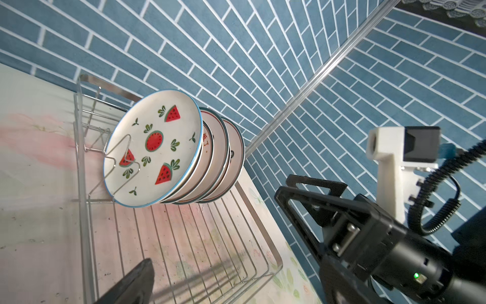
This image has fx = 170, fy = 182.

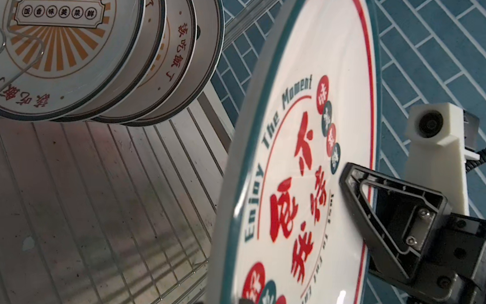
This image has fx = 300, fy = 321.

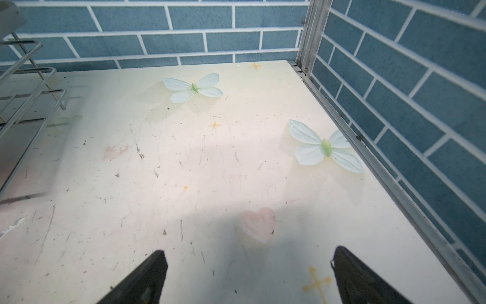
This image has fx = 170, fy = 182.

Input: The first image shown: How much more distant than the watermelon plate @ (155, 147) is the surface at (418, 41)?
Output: 0.279 metres
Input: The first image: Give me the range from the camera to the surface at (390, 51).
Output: 0.630 metres
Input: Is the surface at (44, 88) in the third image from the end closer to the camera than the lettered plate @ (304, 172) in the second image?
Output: nope
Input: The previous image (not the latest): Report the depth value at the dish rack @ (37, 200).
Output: 0.262 metres
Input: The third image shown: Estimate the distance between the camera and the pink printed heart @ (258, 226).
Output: 0.168 metres
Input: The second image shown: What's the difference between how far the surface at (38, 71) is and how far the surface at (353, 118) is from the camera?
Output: 0.067 metres
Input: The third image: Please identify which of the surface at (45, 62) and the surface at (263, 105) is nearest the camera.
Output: the surface at (263, 105)
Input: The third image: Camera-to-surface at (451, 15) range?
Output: 0.186 metres
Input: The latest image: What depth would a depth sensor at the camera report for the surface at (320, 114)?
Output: 0.281 metres
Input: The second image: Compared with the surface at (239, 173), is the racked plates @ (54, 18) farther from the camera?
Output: yep
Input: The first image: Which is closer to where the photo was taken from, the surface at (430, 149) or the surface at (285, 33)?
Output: the surface at (430, 149)
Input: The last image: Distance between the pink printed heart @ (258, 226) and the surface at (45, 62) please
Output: 0.503 metres
